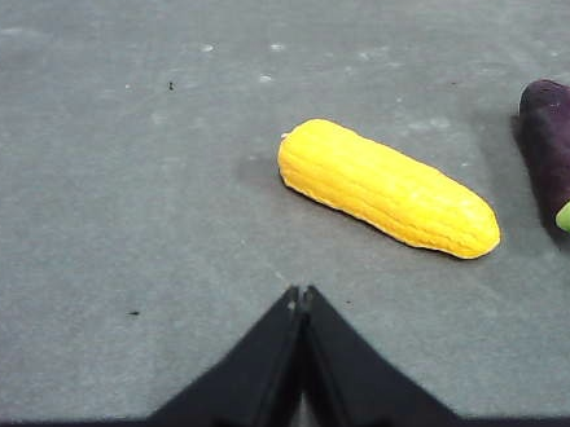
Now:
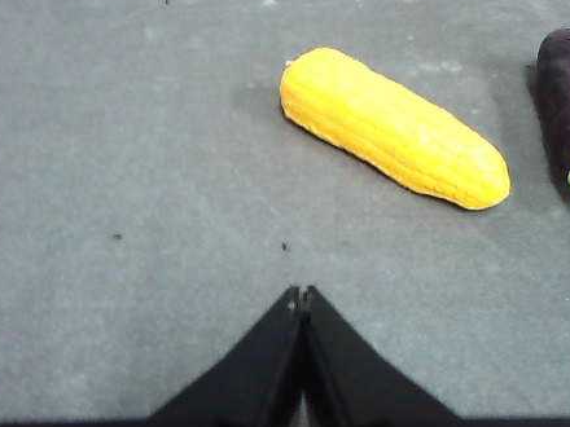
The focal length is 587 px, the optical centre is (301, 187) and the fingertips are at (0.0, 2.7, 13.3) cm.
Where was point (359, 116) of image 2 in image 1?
[353, 179]
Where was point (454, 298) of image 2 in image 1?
[455, 346]
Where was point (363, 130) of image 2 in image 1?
[357, 191]
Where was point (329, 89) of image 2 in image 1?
[324, 157]
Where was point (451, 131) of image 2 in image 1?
[438, 186]
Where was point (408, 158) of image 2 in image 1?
[402, 215]
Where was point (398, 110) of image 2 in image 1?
[388, 171]
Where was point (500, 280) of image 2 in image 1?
[499, 325]
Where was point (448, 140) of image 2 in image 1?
[437, 195]
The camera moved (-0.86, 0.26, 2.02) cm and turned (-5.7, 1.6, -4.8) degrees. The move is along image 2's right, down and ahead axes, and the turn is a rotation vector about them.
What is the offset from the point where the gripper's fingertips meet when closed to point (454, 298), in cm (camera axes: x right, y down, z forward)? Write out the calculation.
Match in image 1: (455, 346)
Lens distortion: small
With the camera's turn undone = (455, 346) rotated by (5.7, -1.6, 4.8) degrees = (423, 295)
Shift in x = 423 - 454 = -31 px
Pixels from centre = 423 - 301 = 122 px
Depth = (focal length * move right - pixels from centre * move ahead) / shift = (587 * (-0.86) - 122 * 2.02) / (-31) = (-504.82 - 246.44) / (-31) = -751.26 / (-31) = 24.2 cm
Right of the camera = (x - centre x) * depth / focal length = (454 - 301) * 24.2 / 587 = 6.3 cm
Down from the camera = (y - centre y) * depth / focal length = (298 - 187) * 24.2 / 587 = 4.6 cm
Offset = (right, down, depth) - fingertips = (6.3, 4.6, 24.2) - (0.0, 2.7, 13.3) = (6.3, 1.9, 10.9) cm
Between the fingers? no
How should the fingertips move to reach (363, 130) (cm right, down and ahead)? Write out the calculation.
Match in image 1: (357, 191)
Lens distortion: small
With the camera's turn undone = (357, 191) rotated by (5.7, -1.6, 4.8) degrees = (343, 137)
Shift in x = 343 - 363 = -20 px
Pixels from centre = 343 - 301 = 42 px
Depth = (focal length * move right - pixels from centre * move ahead) / shift = (587 * (-0.86) - 42 * 2.02) / (-20) = (-504.82 - 84.84) / (-20) = -589.66 / (-20) = 29.5 cm
Right of the camera = (x - centre x) * depth / focal length = (363 - 301) * 29.5 / 587 = 3.1 cm
Down from the camera = (y - centre y) * depth / focal length = (130 - 187) * 29.5 / 587 = -2.9 cm
Offset = (right, down, depth) - fingertips = (3.1, -2.9, 29.5) - (0.0, 2.7, 13.3) = (3.1, -5.6, 16.2) cm
Between the fingers? no
